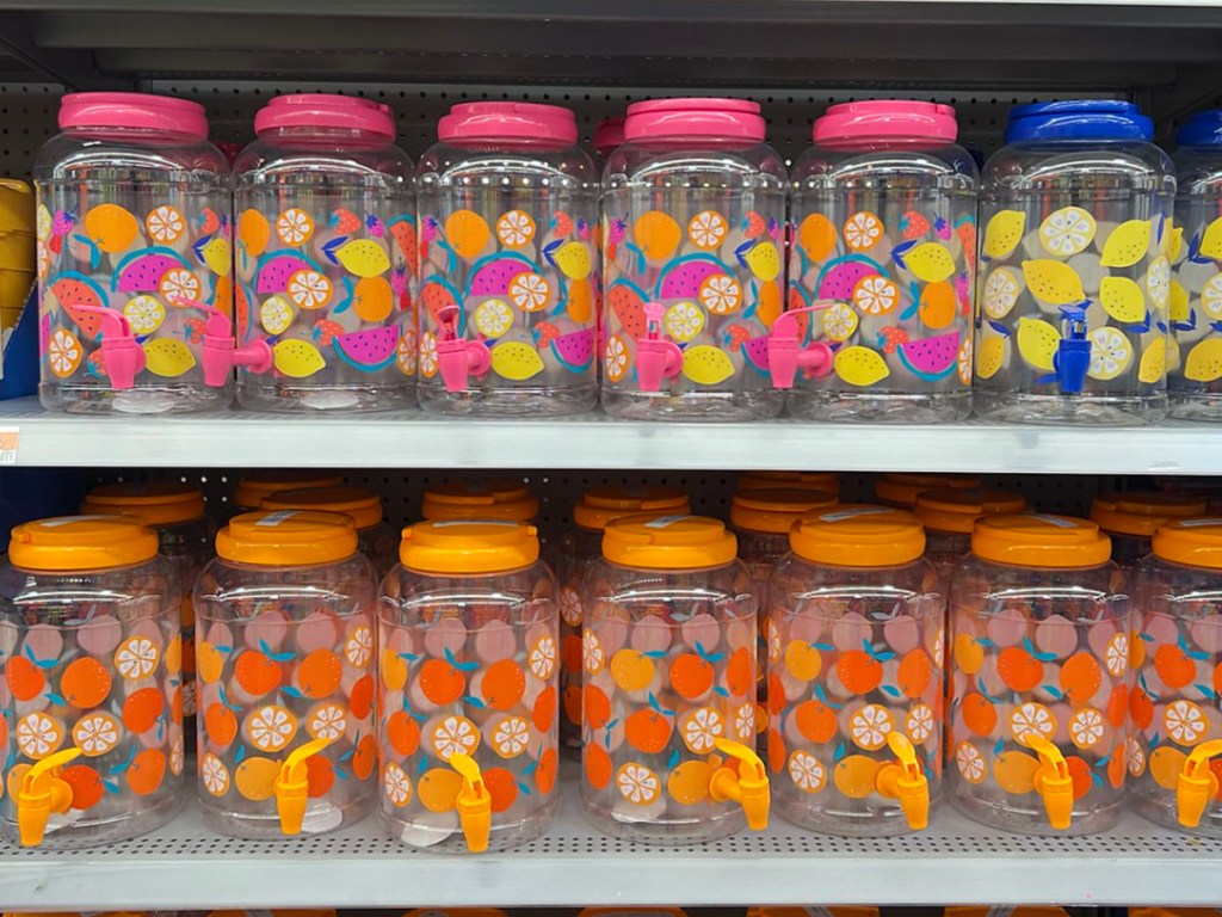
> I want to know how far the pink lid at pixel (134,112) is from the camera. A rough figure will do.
The pink lid at pixel (134,112) is at a depth of 1.3m.
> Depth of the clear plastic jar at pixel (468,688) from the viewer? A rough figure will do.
From where the picture was taken, the clear plastic jar at pixel (468,688) is about 1.3m away.
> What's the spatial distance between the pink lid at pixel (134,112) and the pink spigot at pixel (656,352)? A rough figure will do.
The straight-line distance between the pink lid at pixel (134,112) and the pink spigot at pixel (656,352) is 0.5m.
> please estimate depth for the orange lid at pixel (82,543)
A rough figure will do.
In camera coordinates, the orange lid at pixel (82,543) has a depth of 1.3m.
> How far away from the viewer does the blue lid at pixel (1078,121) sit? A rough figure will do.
By my estimate, the blue lid at pixel (1078,121) is 1.3m from the camera.
